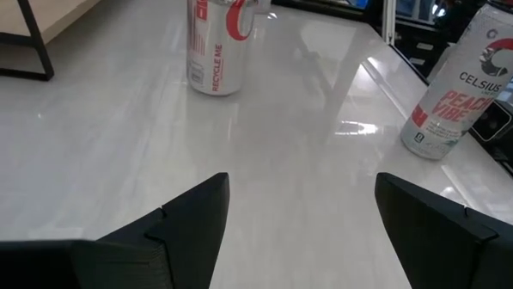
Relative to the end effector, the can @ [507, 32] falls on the right.
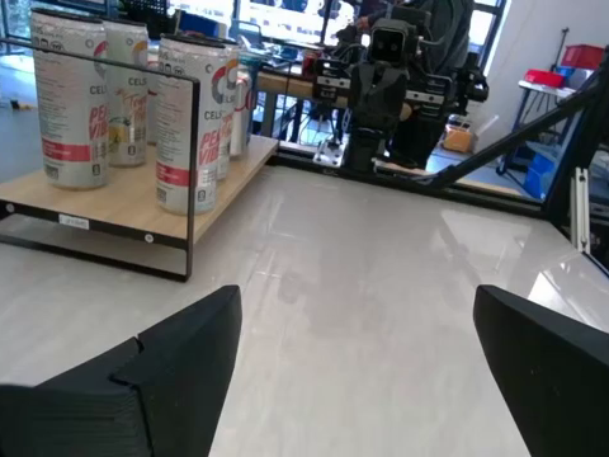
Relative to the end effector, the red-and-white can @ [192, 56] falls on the left.
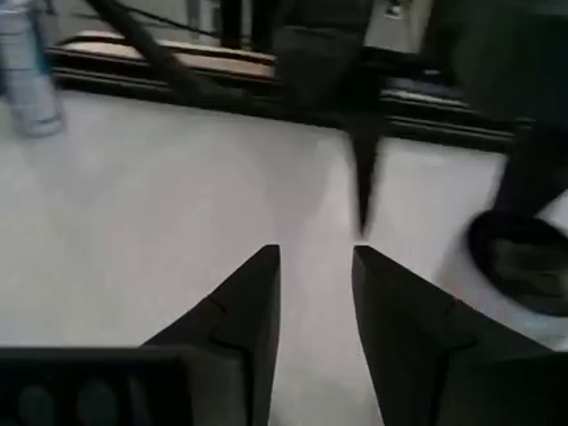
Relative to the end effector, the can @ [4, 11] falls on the left.
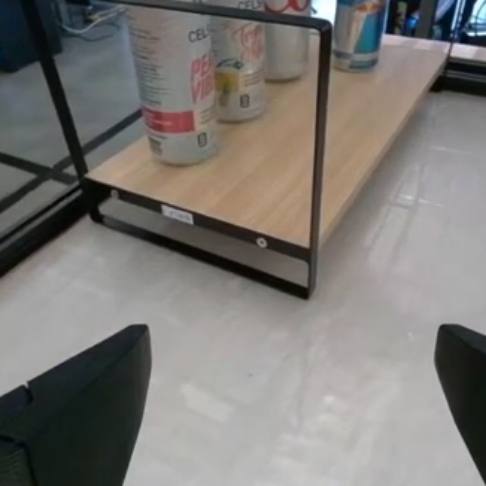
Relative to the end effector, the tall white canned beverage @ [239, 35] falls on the left.
